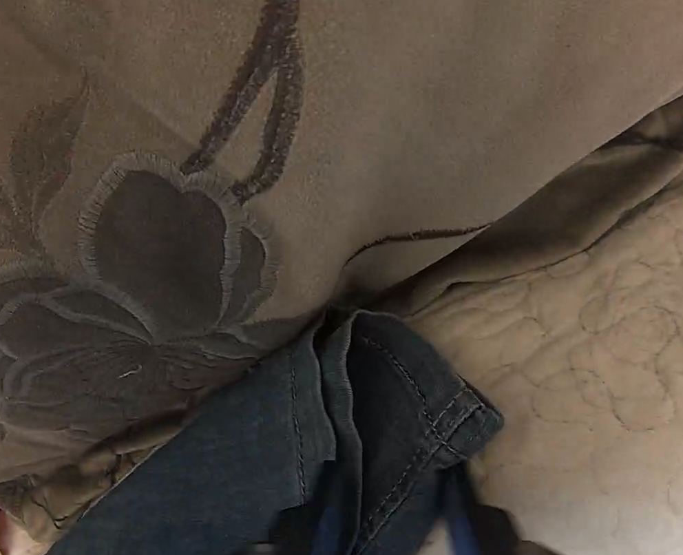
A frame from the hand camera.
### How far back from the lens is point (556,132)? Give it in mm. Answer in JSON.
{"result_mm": 74}

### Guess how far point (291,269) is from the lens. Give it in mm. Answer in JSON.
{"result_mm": 94}

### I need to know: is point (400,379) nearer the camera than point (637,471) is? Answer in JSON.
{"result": false}

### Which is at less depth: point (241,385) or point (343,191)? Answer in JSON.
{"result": "point (343,191)"}

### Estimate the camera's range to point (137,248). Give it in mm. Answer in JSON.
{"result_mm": 78}

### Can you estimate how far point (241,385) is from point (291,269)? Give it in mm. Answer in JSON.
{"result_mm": 52}

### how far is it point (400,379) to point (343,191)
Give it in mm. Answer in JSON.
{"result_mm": 47}

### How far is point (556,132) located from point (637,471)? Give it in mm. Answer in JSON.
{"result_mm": 72}

